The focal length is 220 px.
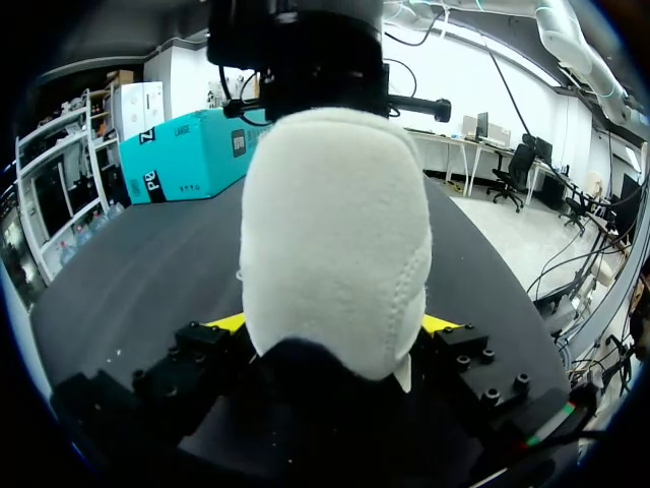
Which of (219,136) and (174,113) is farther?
(174,113)

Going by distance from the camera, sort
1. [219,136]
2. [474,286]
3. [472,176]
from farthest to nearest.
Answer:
[472,176] > [219,136] > [474,286]

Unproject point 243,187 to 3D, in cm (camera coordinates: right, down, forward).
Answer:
(-16.8, -9.3, 37.1)

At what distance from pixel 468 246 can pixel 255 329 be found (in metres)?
0.230

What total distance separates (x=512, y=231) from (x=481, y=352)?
247.9 centimetres

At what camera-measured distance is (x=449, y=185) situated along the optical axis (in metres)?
2.783

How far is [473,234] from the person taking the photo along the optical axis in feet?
0.753

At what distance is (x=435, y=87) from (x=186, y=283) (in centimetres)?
342.1

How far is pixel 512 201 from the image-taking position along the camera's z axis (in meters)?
2.445

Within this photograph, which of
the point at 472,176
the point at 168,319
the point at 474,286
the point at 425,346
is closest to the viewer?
the point at 425,346

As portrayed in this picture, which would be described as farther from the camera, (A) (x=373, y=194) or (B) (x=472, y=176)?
(B) (x=472, y=176)

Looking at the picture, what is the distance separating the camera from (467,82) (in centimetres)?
209.2

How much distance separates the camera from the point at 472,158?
2.529 m

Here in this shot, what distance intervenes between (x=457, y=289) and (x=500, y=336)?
0.188 ft

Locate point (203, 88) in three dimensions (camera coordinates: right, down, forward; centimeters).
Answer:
(-214.0, -246.4, 242.7)

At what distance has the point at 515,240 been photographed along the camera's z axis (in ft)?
5.049

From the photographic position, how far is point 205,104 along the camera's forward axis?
8.437 ft

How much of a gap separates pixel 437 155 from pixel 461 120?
0.721 metres

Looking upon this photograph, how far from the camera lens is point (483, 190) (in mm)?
2710

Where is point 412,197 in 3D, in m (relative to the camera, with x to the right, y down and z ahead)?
(0.022, -0.011, 0.055)

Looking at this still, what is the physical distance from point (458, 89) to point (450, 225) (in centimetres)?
338.5

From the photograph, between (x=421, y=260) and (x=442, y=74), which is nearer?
(x=421, y=260)

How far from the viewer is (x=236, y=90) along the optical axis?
8.144ft
